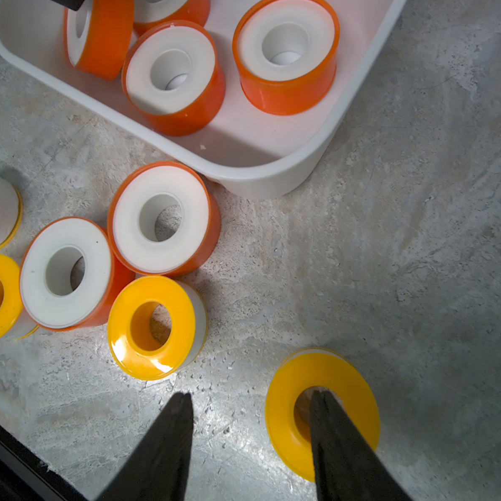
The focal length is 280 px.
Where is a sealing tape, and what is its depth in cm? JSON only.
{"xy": [288, 31], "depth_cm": 18.9}
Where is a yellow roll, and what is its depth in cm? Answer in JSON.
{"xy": [148, 360], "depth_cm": 16.7}
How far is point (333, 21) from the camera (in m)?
0.178
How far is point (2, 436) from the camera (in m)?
0.209
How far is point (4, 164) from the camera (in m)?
0.245
